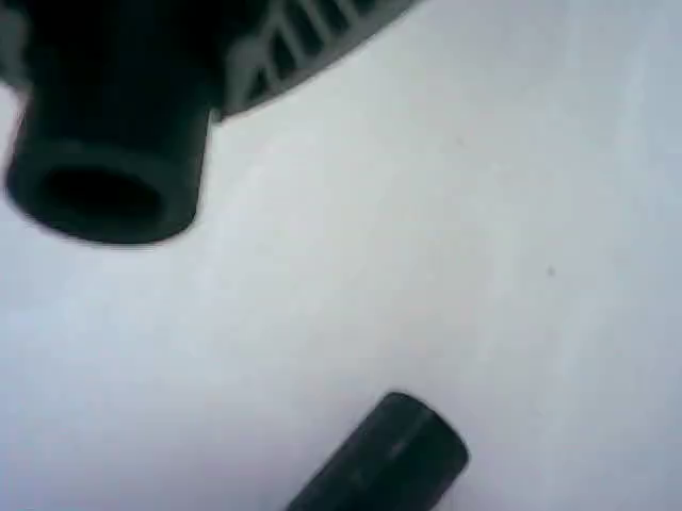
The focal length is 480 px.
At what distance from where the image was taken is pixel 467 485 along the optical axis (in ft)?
0.80

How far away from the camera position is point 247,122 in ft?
0.65

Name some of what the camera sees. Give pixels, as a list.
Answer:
- black sleeve [108,160]

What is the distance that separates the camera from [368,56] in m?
0.19

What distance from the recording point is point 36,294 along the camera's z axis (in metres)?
0.22

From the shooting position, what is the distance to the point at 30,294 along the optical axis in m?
0.22
